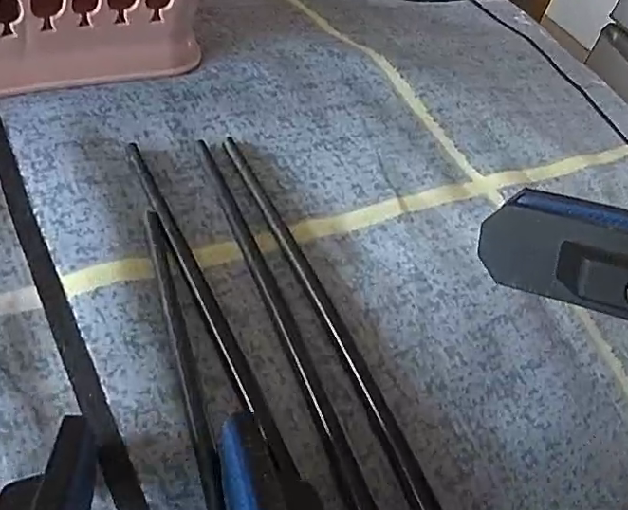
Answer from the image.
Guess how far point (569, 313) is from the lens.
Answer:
Depth: 8.0 inches.
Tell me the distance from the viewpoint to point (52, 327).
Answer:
Its depth is about 5.3 inches.
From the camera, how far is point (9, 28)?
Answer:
Looks like 6.8 inches.
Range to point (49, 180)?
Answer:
Looks like 6.3 inches.
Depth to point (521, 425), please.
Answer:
Point (521, 425) sits about 6.5 inches away.
